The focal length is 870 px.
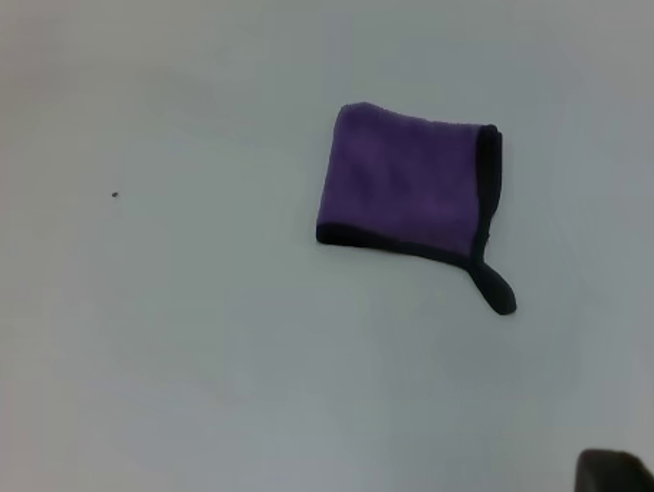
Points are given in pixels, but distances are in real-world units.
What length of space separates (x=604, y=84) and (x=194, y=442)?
0.401m

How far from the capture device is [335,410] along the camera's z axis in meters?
0.500

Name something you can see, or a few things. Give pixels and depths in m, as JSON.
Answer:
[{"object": "rag", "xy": [411, 186], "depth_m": 0.584}]

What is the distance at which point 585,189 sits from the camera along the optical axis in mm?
598

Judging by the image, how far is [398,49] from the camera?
680 millimetres

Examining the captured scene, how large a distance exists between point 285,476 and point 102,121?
11.81 inches

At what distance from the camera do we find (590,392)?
1.663 feet

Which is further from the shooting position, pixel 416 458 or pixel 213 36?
pixel 213 36

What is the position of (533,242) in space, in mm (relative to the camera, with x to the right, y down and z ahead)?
(136, -2, 571)

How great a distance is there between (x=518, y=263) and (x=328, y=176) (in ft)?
0.454

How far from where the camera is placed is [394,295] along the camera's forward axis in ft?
1.793

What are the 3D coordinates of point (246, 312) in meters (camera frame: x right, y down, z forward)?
(-0.050, 0.041, 0.540)

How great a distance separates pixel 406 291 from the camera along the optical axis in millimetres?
548

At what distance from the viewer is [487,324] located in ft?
1.753

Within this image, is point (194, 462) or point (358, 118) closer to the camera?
point (194, 462)

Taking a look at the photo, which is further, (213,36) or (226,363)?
(213,36)

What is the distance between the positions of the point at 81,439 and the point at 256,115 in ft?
0.868

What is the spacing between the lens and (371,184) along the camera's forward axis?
22.97 inches
